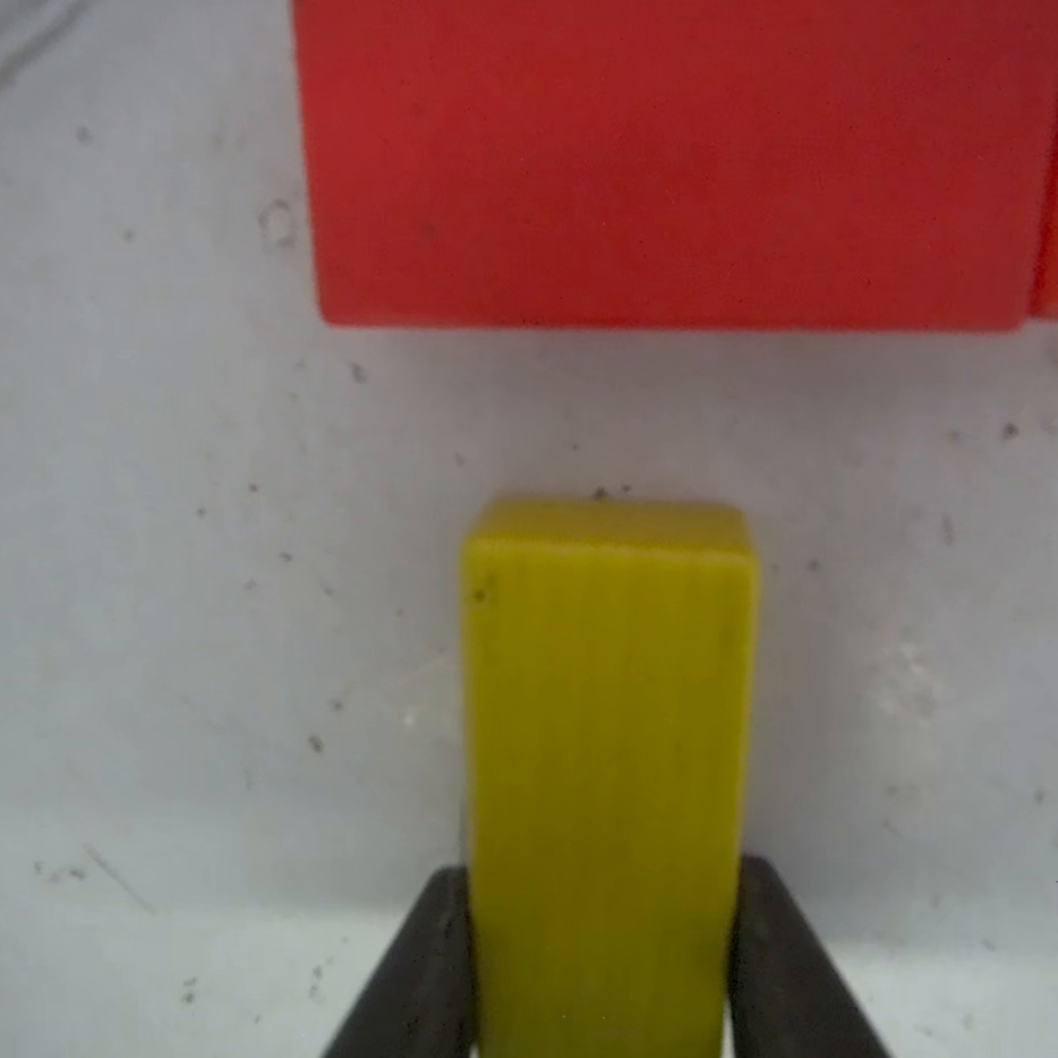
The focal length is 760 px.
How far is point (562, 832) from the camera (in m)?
0.079
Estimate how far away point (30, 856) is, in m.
0.106
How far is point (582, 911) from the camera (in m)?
0.081
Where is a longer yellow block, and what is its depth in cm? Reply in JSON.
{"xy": [613, 596], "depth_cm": 7.2}
